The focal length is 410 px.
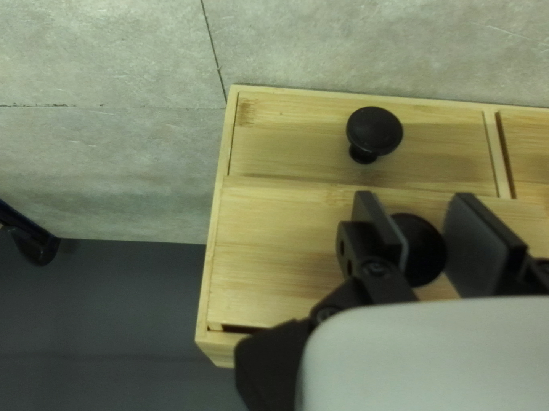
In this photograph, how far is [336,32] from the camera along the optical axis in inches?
8.90

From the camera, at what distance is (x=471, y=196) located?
0.148m

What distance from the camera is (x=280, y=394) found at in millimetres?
88

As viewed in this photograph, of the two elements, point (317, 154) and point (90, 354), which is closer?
point (317, 154)

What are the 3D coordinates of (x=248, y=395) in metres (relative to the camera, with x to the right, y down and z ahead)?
(-0.006, 0.044, 0.094)

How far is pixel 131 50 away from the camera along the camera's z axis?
9.63 inches

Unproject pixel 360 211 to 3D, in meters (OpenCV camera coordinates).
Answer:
(0.032, 0.002, 0.154)

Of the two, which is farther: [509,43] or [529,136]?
[529,136]

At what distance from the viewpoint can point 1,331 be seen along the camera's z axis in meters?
0.587

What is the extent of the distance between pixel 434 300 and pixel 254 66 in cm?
16.8

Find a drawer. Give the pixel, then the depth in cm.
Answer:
[281,250], 18.8 cm

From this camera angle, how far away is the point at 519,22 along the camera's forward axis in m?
0.216

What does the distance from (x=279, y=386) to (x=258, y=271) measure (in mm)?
95

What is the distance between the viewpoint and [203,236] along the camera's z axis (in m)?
0.544

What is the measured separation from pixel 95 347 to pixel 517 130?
57.4 centimetres

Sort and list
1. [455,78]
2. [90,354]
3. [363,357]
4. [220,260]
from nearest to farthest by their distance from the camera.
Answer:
1. [363,357]
2. [220,260]
3. [455,78]
4. [90,354]

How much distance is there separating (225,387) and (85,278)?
0.269 metres

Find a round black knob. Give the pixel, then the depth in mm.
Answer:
(422, 250), 166 mm

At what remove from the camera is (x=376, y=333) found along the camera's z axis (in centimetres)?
7.6
